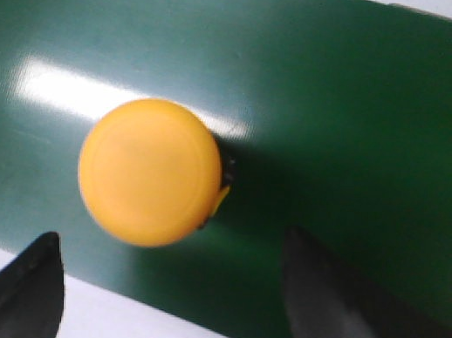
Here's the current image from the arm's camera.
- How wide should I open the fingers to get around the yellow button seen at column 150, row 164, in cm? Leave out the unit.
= 3.6
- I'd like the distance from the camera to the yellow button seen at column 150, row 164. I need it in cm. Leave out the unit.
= 10.5
